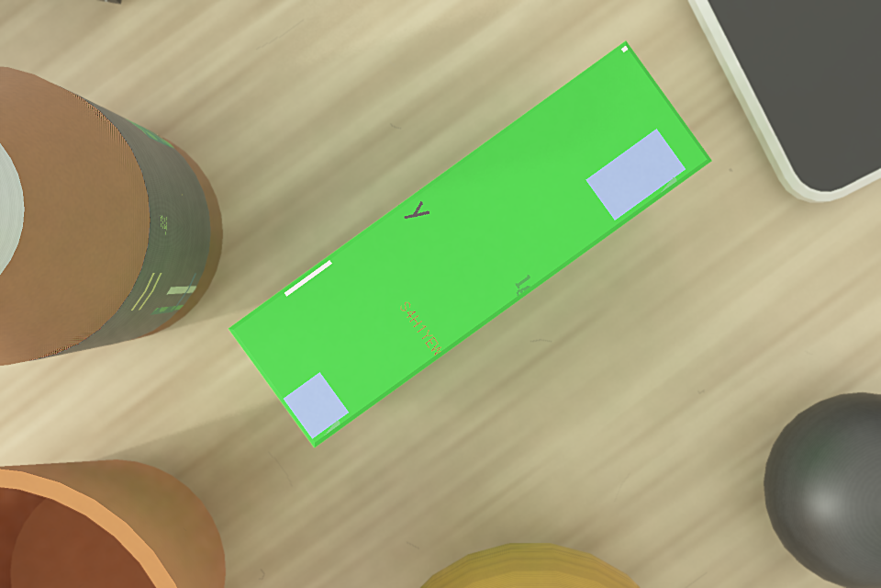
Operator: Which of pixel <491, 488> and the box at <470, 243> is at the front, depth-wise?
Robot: Of pixel <491, 488> and the box at <470, 243>, the shallower in depth is the box at <470, 243>.
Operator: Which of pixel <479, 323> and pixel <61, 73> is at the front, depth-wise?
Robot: Of pixel <479, 323> and pixel <61, 73>, the shallower in depth is pixel <479, 323>.
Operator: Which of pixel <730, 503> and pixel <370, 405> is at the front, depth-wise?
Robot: Of pixel <730, 503> and pixel <370, 405>, the shallower in depth is pixel <370, 405>.
